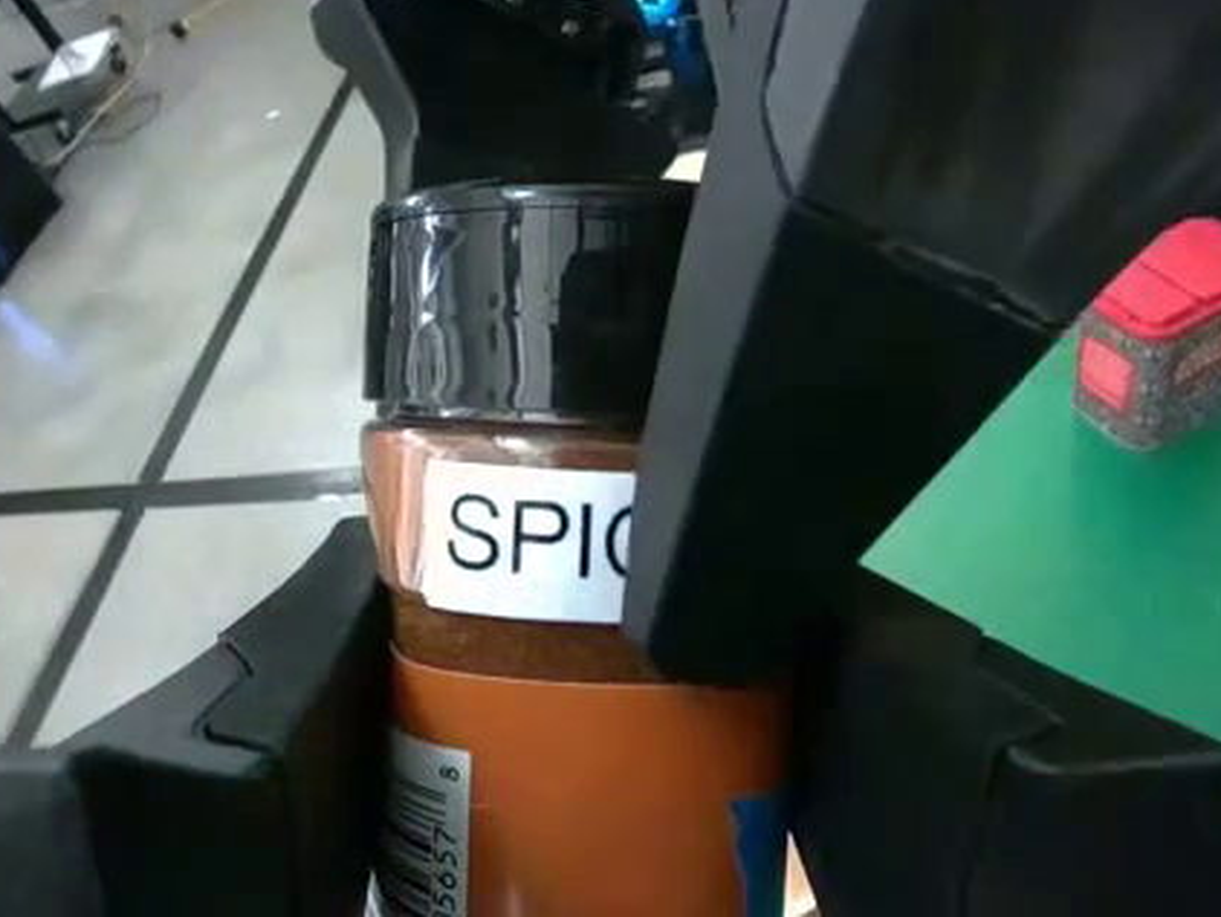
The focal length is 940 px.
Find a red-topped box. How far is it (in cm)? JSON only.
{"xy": [1173, 328], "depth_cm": 37.2}
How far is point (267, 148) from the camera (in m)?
3.112
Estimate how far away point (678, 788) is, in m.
0.077
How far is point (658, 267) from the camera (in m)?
0.078
